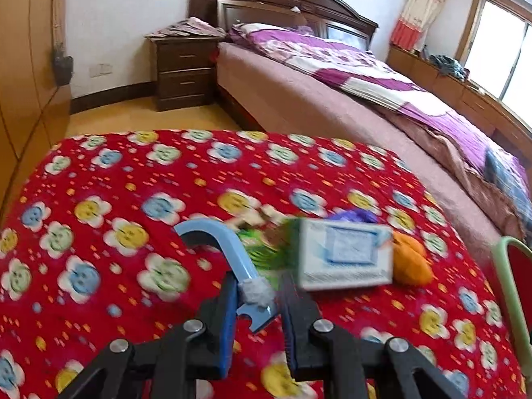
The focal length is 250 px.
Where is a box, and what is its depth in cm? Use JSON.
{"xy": [337, 255], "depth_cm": 16.9}
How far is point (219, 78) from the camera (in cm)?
141.2
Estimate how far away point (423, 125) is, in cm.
69.9
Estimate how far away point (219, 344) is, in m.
0.07
